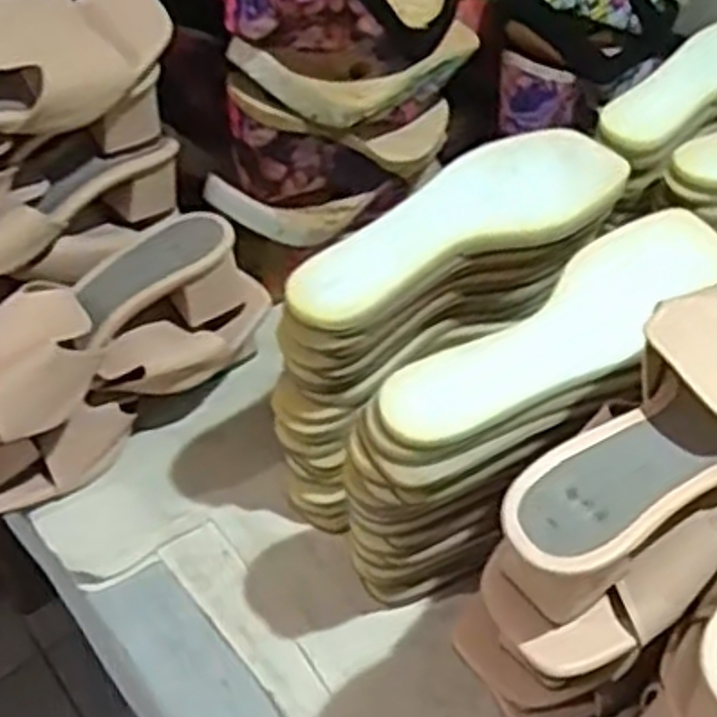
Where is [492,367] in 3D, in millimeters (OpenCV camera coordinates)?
(72, 5, 544)

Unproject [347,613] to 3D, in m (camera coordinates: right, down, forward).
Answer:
(-0.006, 0.165, 0.669)

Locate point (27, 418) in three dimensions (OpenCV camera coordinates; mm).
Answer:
(-201, 36, 638)

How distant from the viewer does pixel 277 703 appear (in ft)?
2.090

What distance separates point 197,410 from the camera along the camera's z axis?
0.795 metres

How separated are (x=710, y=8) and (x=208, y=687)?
69.7 centimetres

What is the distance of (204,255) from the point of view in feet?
2.263

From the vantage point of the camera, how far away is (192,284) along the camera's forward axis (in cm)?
69.2

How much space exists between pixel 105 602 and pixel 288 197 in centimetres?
31.2

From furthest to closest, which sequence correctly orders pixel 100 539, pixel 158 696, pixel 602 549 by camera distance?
pixel 100 539
pixel 158 696
pixel 602 549

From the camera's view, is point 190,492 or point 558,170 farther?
point 190,492

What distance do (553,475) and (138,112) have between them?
408mm

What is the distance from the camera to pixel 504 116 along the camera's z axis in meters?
0.822

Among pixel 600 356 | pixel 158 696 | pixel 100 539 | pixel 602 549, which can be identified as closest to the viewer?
pixel 602 549

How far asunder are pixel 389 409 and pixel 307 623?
20.7 centimetres

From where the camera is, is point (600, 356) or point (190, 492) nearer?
point (600, 356)

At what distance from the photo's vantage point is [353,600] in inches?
26.43

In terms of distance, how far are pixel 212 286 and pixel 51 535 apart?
0.200 meters

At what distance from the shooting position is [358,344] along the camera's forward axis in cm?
58.6

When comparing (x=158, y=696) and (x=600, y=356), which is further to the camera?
(x=158, y=696)

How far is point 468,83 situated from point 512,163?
0.794 feet

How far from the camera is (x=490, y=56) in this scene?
33.37 inches

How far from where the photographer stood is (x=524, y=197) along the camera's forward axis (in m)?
0.626
